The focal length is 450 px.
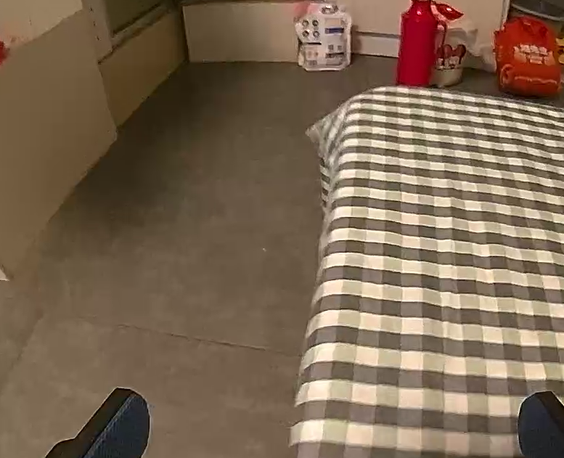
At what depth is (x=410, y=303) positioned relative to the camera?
21.2 cm

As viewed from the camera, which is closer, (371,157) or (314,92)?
(371,157)

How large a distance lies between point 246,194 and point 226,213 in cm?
7.9

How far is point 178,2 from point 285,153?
0.951 metres

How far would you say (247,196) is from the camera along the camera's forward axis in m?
1.099

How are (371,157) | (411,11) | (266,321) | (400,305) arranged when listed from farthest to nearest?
(411,11) → (266,321) → (371,157) → (400,305)

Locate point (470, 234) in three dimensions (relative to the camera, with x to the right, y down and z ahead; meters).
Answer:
(0.109, 0.002, 0.244)

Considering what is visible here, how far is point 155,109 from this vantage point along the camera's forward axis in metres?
1.488

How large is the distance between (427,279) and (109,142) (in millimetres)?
1315

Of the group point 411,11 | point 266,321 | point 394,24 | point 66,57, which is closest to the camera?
point 266,321

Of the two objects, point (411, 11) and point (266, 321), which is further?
point (411, 11)

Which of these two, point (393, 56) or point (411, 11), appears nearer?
point (411, 11)

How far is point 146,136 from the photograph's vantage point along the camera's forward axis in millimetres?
1359

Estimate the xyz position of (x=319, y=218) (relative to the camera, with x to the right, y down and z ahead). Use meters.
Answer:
(0.086, -0.023, 1.026)

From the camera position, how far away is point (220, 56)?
1.751m

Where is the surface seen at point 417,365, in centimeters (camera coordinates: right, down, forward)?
(6.0, 6.1, 18.7)

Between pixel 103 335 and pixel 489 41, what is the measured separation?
1.662 meters

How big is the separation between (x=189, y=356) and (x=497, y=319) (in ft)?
2.200

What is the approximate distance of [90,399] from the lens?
0.721 meters

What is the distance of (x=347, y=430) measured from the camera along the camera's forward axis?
16.8cm

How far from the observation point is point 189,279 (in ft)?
3.007

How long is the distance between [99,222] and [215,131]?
465 mm

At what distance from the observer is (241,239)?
0.991 m
